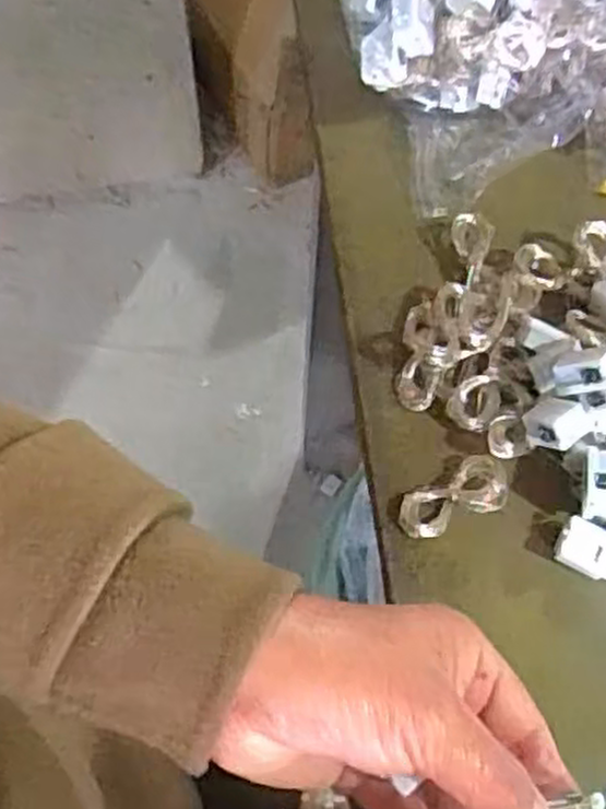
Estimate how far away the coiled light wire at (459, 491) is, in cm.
37.3
